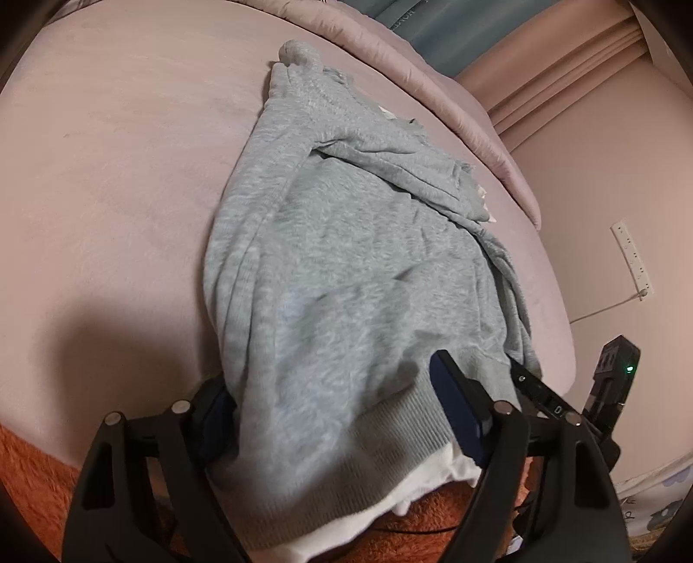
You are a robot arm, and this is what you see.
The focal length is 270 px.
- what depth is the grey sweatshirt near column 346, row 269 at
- 156 mm
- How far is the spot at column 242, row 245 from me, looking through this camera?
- 113 mm
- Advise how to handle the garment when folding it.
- Pinch the ribbed hem along with the white layer beneath it, lift gently, and fold it toward the other end while smoothing out wrinkles.
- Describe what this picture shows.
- A wide-angle view shows a grey long-sleeved top with a ribbed hem spread on a pale pink padded surface, with two dark gripper jaws at its lower edge and a pink wall with a power strip on the right.
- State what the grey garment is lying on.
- The grey garment is lying on a pale pink padded surface.
